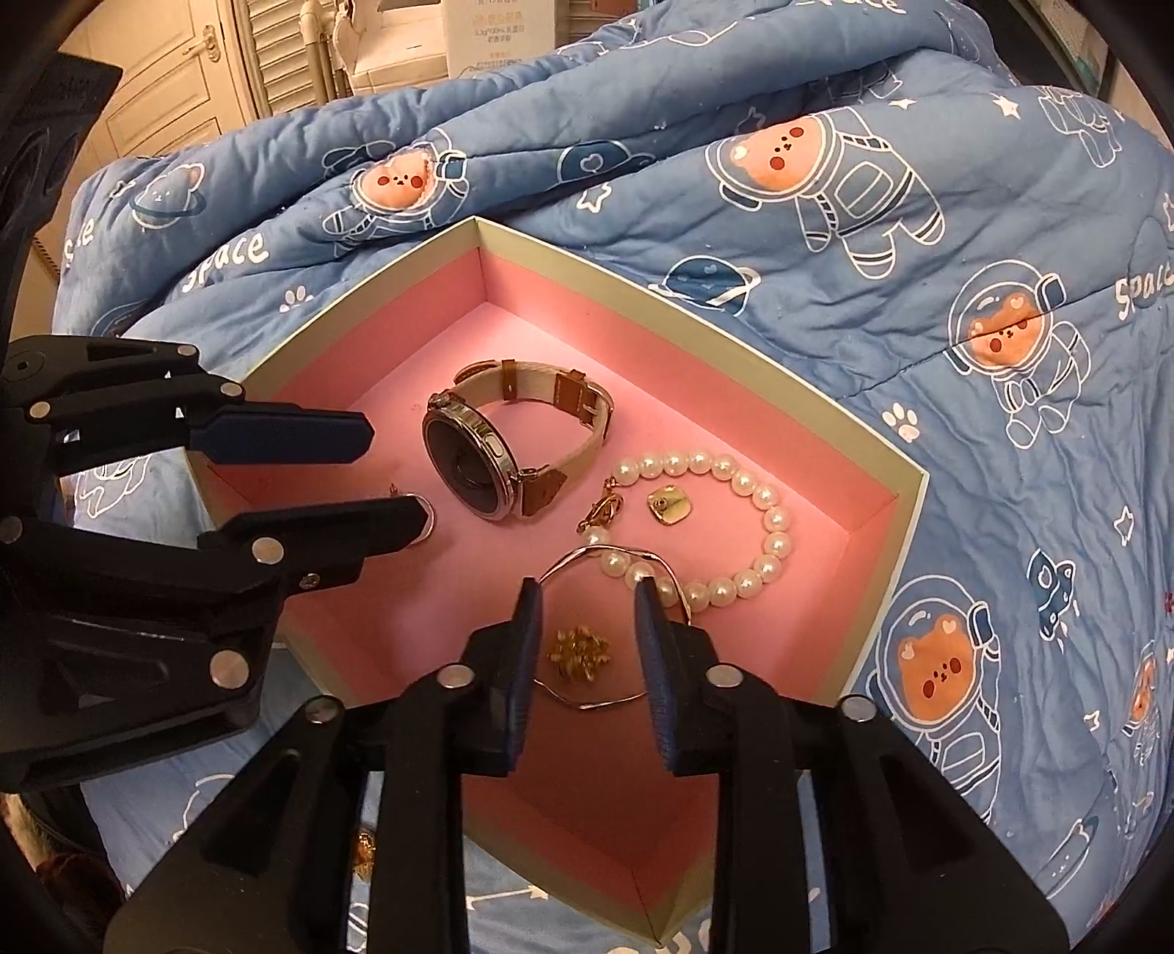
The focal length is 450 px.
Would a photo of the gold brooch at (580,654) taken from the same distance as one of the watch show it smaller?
Yes
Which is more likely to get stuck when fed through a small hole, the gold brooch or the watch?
The watch
